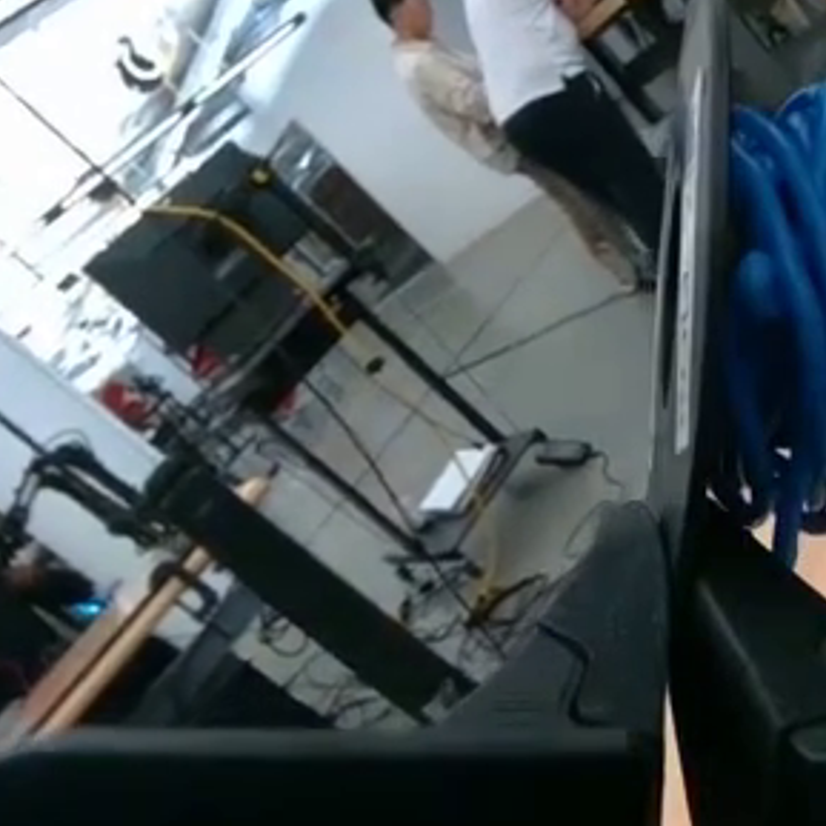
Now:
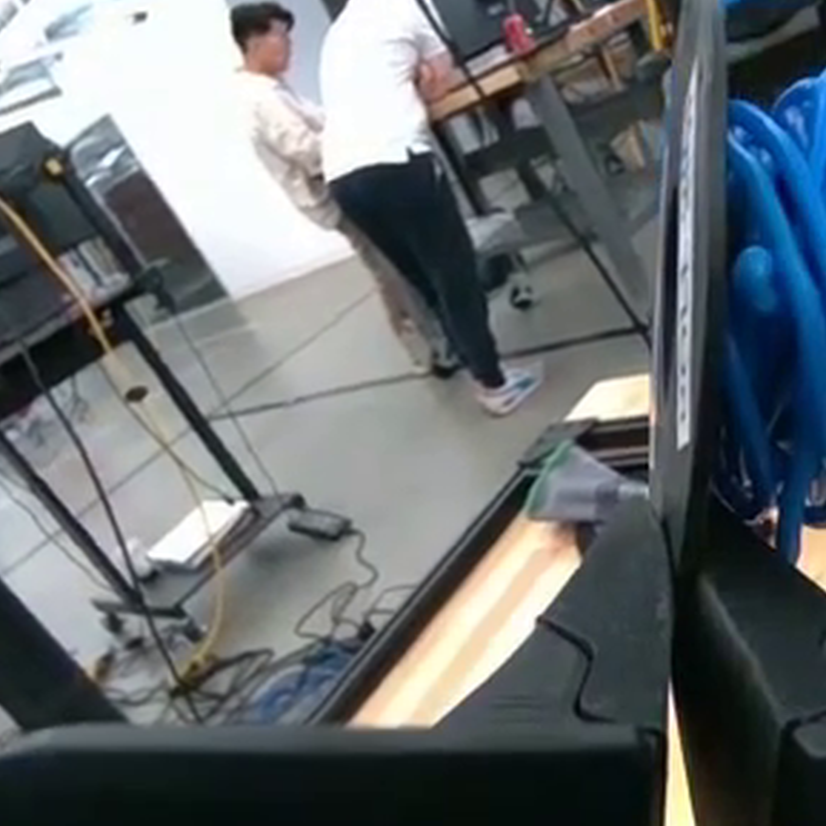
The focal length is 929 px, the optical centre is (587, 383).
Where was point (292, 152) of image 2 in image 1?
[462, 108]
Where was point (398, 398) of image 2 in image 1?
[612, 320]
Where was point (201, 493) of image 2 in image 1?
[453, 443]
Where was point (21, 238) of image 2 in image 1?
[249, 248]
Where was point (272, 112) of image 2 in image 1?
[434, 74]
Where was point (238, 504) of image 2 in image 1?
[487, 448]
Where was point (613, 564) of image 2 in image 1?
on the gripper
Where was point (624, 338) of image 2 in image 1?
hidden
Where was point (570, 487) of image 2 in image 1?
hidden
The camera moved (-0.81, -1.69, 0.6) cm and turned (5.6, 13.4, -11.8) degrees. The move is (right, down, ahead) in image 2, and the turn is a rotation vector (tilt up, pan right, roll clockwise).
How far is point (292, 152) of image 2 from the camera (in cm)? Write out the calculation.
Same point in image 1: (462, 108)
Lens distortion: small
Corrected for the turn = (462, 108) rotated by (-5.6, -13.4, 11.8) degrees = (290, 149)
Disparity in y = 149 - 152 = -3 px, too small to triangulate
Estimated depth ≈ 326.8 cm
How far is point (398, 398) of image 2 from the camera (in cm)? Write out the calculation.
Same point in image 1: (612, 320)
Lens distortion: small
Corrected for the turn = (612, 320) rotated by (-5.6, -13.4, 11.8) degrees = (397, 394)
Disparity in y = 394 - 398 = -4 px, too small to triangulate
Estimated depth ≈ 378.3 cm
